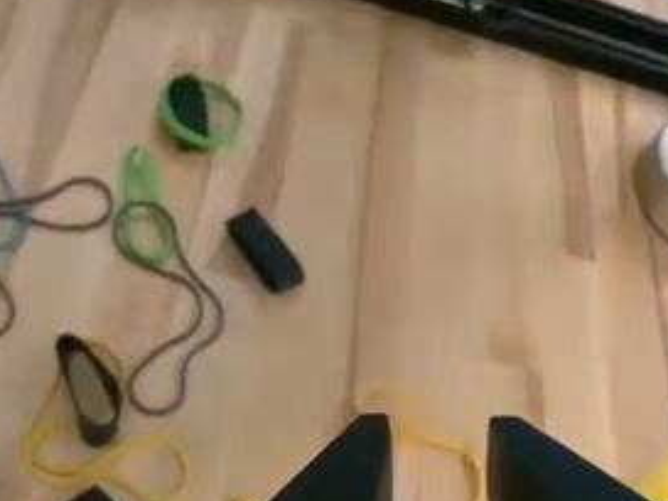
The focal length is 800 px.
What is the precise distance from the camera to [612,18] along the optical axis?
0.678 m

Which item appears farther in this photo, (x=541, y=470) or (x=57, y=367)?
(x=57, y=367)

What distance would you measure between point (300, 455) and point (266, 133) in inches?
8.70

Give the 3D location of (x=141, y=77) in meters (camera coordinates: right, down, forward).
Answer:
(-0.122, -0.110, 0.532)

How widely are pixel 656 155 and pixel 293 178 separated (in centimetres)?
27.3

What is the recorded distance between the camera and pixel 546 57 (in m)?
0.657

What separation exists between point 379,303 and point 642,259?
206mm

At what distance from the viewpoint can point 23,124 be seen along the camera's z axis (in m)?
0.486

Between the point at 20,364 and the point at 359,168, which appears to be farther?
the point at 359,168

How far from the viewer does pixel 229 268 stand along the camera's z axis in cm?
46.4

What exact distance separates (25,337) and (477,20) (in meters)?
0.418

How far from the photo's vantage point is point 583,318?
50.7 cm

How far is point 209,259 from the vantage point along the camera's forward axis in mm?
464

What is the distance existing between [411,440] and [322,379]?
59mm

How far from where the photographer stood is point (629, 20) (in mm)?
682

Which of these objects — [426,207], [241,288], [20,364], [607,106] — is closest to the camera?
[20,364]

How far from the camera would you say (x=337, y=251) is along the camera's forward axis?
490 mm

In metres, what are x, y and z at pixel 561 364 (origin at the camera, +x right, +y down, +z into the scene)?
(0.140, 0.070, 0.481)

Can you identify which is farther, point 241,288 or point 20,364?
point 241,288

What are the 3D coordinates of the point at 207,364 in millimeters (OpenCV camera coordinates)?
(-66, 61, 424)

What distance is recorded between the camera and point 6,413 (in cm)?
38.4

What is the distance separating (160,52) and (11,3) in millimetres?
98

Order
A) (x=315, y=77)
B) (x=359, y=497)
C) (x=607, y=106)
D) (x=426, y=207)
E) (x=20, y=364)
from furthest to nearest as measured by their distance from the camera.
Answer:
(x=607, y=106), (x=315, y=77), (x=426, y=207), (x=20, y=364), (x=359, y=497)
